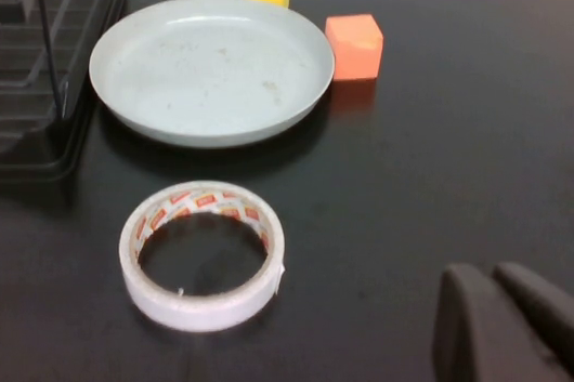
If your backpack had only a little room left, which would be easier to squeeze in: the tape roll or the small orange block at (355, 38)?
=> the small orange block
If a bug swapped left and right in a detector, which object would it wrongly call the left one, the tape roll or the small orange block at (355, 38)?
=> the small orange block
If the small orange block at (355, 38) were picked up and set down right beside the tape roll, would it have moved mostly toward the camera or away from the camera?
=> toward the camera
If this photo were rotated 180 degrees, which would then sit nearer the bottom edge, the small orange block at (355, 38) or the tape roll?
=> the small orange block
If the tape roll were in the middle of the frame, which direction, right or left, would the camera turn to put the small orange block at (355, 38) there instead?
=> right
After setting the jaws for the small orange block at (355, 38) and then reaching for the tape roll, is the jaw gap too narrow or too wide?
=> too narrow
